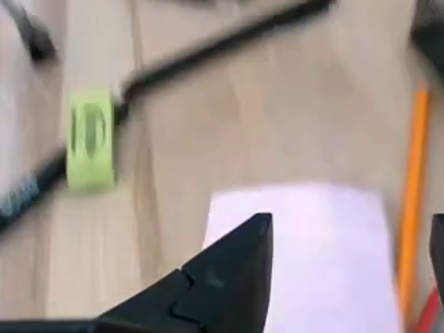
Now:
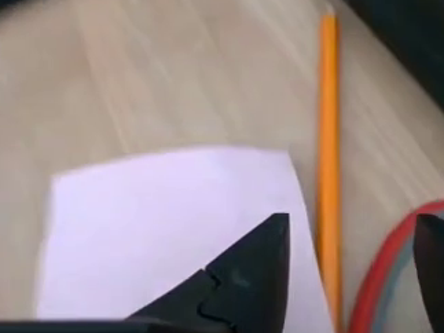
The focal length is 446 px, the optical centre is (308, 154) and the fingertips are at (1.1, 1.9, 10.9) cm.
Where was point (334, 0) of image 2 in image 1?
[430, 75]
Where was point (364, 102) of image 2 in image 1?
out of view
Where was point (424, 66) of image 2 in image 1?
out of view
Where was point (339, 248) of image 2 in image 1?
[414, 273]
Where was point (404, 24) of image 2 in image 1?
out of view
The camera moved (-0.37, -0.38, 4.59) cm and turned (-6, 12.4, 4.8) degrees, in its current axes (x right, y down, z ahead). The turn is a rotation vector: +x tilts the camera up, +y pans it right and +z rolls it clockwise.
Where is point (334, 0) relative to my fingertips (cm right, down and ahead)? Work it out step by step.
In image 1: (430, 75)
Lens distortion: small
Without the rotation = (430, 75) rotated by (6, -12.4, -4.8) degrees = (324, 23)
Shift in y = 23 − 0 = 23 px
Pixels from centre = 23 − 154 = -131 px
Depth = (focal length × move down − pixels from centre × move ahead) ÷ shift = (446 × (-0.38) − (-131) × 4.59) ÷ 23 = (-169.48 − (-601.29)) ÷ 23 = 431.81 ÷ 23 = 18.8 cm
Right of the camera = (x − centre x) × depth ÷ focal length = (334 − 308) × 18.8 ÷ 446 = 1.1 cm
Down from the camera = (y − centre y) × depth ÷ focal length = (0 − 154) × 18.8 ÷ 446 = -6.5 cm
Offset = (right, down, depth) − fingertips = (1.1, -6.5, 18.8) − (1.1, 1.9, 10.9) = (0.0, -8.4, 7.9) cm
Between the fingers? no
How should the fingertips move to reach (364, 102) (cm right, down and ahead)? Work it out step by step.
In image 1: out of view, so can't triangulate
Depth ≈ 16.4 cm
Right of the camera = (x − centre x) × depth ÷ focal length = (364 − 308) × 16.4 ÷ 446 = 2.1 cm
Down from the camera = (y − centre y) × depth ÷ focal length = (102 − 154) × 16.4 ÷ 446 = -1.9 cm
Offset = (right, down, depth) − fingertips = (2.1, -1.9, 16.4) − (1.1, 1.9, 10.9) = (1.0, -3.8, 5.5) cm
Between the fingers? no
